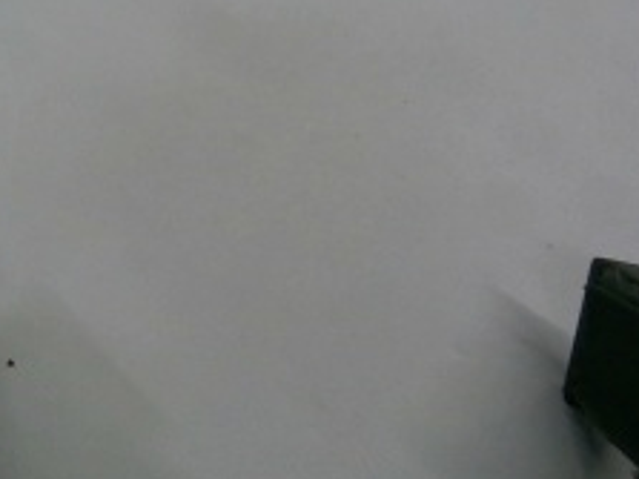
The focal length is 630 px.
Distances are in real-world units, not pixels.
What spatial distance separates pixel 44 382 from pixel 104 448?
0.55 inches

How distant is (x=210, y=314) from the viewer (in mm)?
100

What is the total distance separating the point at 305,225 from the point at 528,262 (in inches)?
1.50

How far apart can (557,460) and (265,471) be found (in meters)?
0.04

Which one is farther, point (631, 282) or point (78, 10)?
point (78, 10)

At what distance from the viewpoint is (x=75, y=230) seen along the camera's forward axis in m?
0.10

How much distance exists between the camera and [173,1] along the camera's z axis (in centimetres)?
12.8

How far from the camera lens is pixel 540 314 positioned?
0.360 feet

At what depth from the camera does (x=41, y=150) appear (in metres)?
0.11

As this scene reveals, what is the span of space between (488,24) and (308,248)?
0.07 meters

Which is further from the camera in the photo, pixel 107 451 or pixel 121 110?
pixel 121 110

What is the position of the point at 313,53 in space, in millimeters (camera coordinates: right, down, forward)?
(-2, -37, 127)

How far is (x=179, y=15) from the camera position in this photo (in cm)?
12.7

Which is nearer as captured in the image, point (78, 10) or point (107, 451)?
point (107, 451)

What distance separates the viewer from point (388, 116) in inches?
4.84

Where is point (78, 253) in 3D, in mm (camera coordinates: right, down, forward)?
(-41, 2, 100)

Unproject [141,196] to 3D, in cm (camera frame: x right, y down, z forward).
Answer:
(-3.1, -0.8, 10.7)

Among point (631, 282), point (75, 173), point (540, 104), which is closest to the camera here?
point (631, 282)

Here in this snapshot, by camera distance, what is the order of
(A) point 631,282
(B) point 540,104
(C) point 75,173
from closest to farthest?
(A) point 631,282
(C) point 75,173
(B) point 540,104

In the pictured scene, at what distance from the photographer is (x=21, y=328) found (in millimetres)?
93

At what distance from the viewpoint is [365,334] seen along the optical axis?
103 mm

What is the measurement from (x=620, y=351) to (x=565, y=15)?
0.09m

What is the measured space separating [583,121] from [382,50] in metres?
0.04
